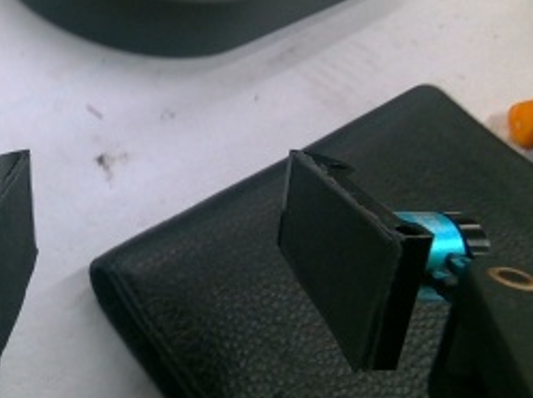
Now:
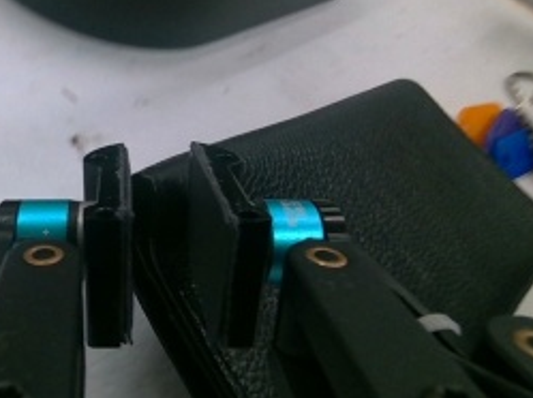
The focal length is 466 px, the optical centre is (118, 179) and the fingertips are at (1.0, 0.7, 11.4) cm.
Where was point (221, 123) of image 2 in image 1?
[252, 133]
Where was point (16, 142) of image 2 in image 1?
[42, 165]
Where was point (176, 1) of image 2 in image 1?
[202, 7]
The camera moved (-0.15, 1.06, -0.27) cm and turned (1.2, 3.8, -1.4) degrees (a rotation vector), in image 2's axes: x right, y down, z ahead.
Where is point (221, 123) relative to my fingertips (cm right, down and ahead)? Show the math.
In image 1: (252, 133)
Lens distortion: small
Without the rotation = (252, 133) rotated by (-1.2, -3.8, 1.4) degrees = (220, 146)
Parallax in y = 146 − 123 = 23 px
Pixels from centre = 146 − 179 = -33 px
Depth = (focal length × move down − pixels from centre × move ahead) / parallax = (466 × 1.06 − (-33) × (-0.27)) / 23 = (493.96 − 8.91) / 23 = 485.05 / 23 = 21.1 cm
Right of the camera = (x − centre x) × depth / focal length = (221 − 118) × 21.1 / 466 = 4.7 cm
Down from the camera = (y − centre y) × depth / focal length = (123 − 179) × 21.1 / 466 = -2.5 cm
From the fingertips = (right, down, depth) − fingertips = (4.7, -2.5, 21.1) − (1.0, 0.7, 11.4) = (3.7, -3.2, 9.7) cm
Between the fingers? no
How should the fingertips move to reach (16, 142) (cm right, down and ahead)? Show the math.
In image 1: (42, 165)
Lens distortion: small
Without the rotation = (42, 165) rotated by (-1.2, -3.8, 1.4) degrees = (10, 172)
Parallax in y = 172 − 142 = 30 px
Pixels from centre = 172 − 179 = -7 px
Depth = (focal length × move down − pixels from centre × move ahead) / parallax = (466 × 1.06 − (-7) × (-0.27)) / 30 = (493.96 − 1.89) / 30 = 492.07 / 30 = 16.4 cm
Right of the camera = (x − centre x) × depth / focal length = (16 − 118) × 16.4 / 466 = -3.6 cm
Down from the camera = (y − centre y) × depth / focal length = (142 − 179) × 16.4 / 466 = -1.3 cm
From the fingertips = (right, down, depth) − fingertips = (-3.6, -1.3, 16.4) − (1.0, 0.7, 11.4) = (-4.6, -2.0, 5.0) cm
Between the fingers? no
